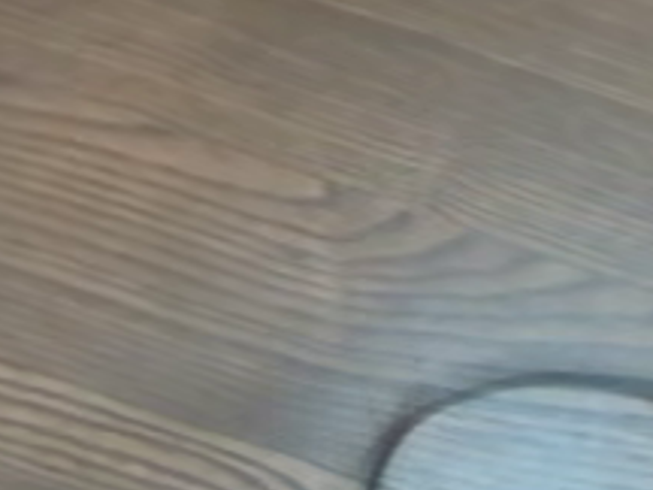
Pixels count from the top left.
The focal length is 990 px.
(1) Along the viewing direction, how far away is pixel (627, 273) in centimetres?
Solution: 44.6
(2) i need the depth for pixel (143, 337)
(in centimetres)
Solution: 43.2
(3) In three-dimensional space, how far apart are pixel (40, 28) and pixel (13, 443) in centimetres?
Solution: 18.9
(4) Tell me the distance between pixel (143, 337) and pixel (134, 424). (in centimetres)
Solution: 3.8
